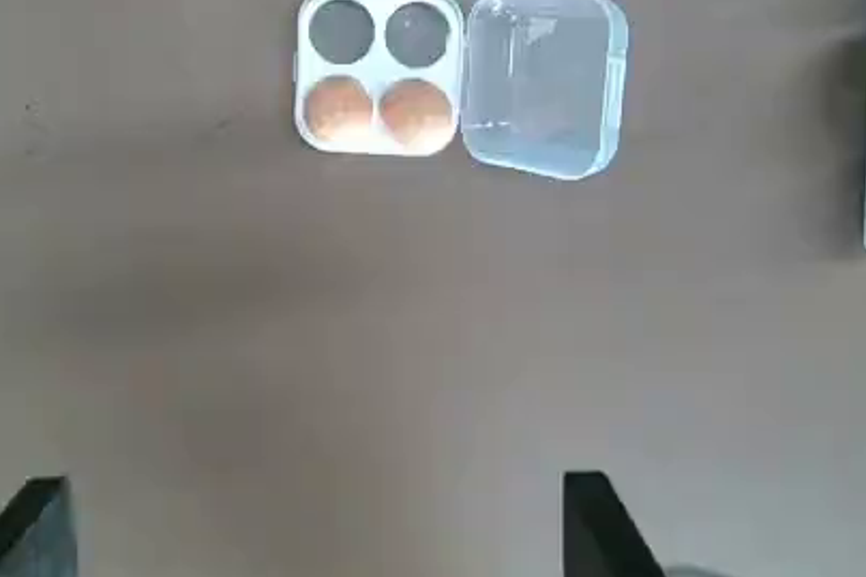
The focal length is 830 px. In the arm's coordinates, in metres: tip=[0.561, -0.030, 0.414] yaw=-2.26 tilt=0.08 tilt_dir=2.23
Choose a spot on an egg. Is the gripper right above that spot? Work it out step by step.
Egg: at (419, 114)
Spot straight below the gripper: (370, 156)
Gap right in the image ≈ 0.030 m
Gap up in the image ≈ 0.031 m
Image right, in the arm's axes = (cos(yaw), sin(yaw)) = (cos(-2.26), sin(-2.26)) = (-0.636, -0.772)
Image up, in the arm's axes = (-sin(yaw), cos(yaw)) = (0.772, -0.636)
Move = gap right × image right + gap up × image up = 0.030 × (-0.636, -0.772) + 0.031 × (0.772, -0.636) = (0.005, -0.043) m
Target = tip + move = (0.561, -0.030) + (0.005, -0.043) = (0.566, -0.073) m
Length of the move = √(0.005² + (-0.043)²) = 0.043 m
Lined up (within 0.02 m)? 0.043 ≥ 0.02, so no
